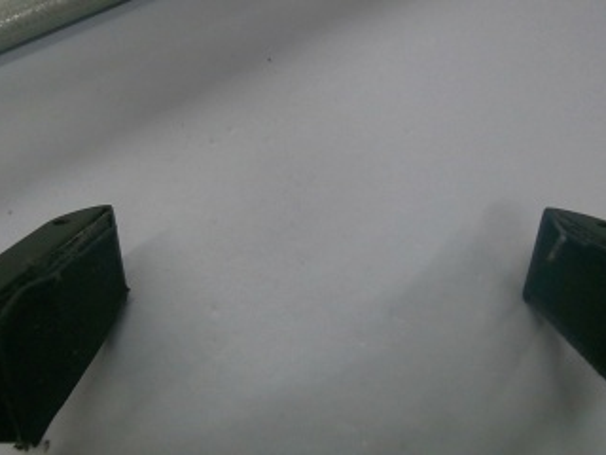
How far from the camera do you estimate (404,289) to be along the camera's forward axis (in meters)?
0.099

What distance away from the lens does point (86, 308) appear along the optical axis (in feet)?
0.237

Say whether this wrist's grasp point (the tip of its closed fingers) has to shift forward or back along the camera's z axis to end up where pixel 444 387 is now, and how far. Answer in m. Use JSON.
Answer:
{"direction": "back", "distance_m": 0.017}

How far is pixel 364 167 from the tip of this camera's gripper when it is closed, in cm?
1.8

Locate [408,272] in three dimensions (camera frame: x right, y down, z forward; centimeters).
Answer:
(2.6, 1.1, 10.1)

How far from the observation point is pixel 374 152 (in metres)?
0.113

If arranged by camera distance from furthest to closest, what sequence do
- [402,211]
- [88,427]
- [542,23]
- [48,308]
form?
[542,23] > [402,211] > [88,427] > [48,308]

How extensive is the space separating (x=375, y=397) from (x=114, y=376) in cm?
5.7

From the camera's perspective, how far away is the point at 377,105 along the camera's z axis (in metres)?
0.120

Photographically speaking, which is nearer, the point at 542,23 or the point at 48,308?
the point at 48,308

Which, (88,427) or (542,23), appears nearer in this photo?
(88,427)

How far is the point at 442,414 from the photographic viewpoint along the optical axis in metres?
0.089

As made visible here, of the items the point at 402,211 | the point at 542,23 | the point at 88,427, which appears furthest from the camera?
the point at 542,23

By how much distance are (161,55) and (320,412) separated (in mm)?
109

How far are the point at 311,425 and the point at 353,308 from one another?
2.7cm

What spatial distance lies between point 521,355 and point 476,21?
0.344ft

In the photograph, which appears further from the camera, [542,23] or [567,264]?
[542,23]

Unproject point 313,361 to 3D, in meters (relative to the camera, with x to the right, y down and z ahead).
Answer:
(0.002, 0.030, 0.092)

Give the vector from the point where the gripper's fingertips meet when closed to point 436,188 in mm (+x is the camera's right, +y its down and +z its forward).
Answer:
(32, -6, 2)

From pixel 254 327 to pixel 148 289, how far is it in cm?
2.7

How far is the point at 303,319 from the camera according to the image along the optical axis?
0.313 ft

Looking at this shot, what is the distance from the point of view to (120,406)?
0.087 meters

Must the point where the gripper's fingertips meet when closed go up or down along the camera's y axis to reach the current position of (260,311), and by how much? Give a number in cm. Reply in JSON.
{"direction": "down", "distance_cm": 2.4}

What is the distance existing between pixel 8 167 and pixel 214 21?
0.074 meters

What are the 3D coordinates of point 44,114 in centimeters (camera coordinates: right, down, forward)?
(-7.3, -3.2, 11.5)

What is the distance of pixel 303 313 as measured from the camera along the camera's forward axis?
0.096m

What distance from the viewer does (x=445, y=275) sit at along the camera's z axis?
0.100m
